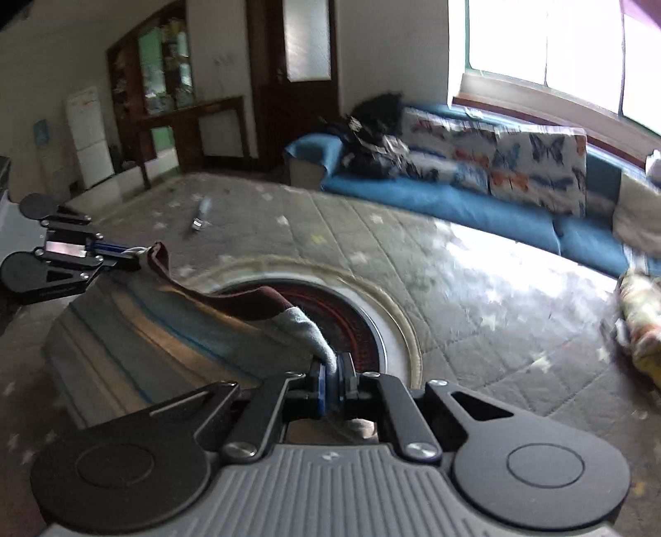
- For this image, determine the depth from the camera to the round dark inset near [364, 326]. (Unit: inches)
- It's roughly 11.9 in from the lens.
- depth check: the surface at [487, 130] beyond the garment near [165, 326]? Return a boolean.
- True
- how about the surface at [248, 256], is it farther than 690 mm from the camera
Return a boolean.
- False
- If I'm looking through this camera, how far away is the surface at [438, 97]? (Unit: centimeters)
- Maybe 157.5 cm.
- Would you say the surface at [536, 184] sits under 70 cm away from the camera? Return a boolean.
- False
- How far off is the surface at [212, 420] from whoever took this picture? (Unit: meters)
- Around 0.067 m.
